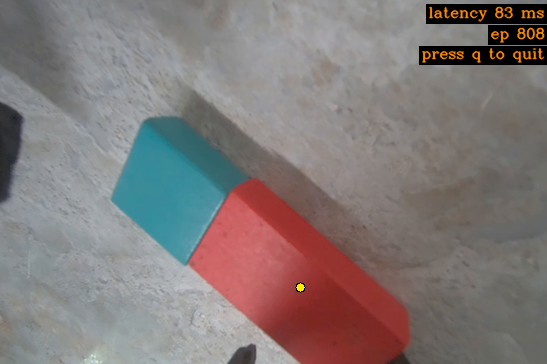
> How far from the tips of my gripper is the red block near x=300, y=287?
0.030 metres
